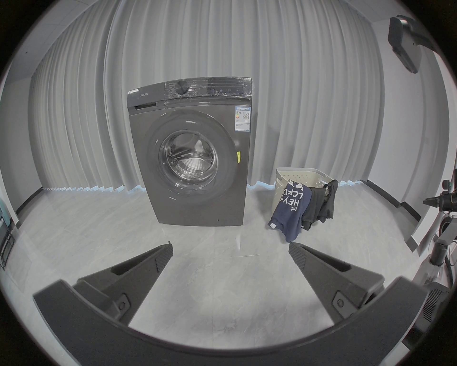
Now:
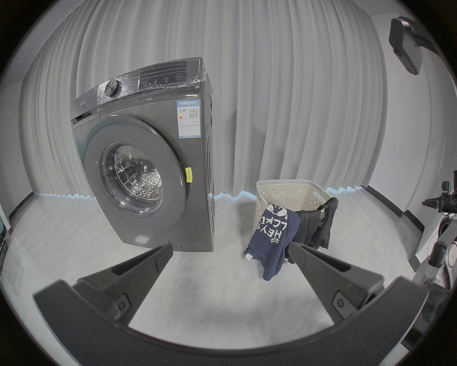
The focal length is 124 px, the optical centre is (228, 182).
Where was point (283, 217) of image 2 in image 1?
[300, 189]
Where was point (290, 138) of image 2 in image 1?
[299, 136]
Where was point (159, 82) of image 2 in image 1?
[224, 91]
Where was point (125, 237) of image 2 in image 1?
[164, 216]
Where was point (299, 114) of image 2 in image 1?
[306, 117]
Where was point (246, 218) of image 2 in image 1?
[265, 202]
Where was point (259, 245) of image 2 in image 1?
[282, 214]
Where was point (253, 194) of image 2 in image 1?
[268, 183]
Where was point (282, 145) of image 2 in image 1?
[292, 142]
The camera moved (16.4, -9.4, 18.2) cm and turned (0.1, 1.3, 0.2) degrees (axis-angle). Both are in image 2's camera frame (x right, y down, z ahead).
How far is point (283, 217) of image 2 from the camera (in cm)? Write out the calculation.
Match in image 1: (300, 189)
Lens distortion: too large to triangulate
Depth: about 43.4 cm
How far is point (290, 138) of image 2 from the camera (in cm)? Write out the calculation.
Match in image 1: (299, 136)
Lens distortion: too large to triangulate
Depth: about 88.8 cm
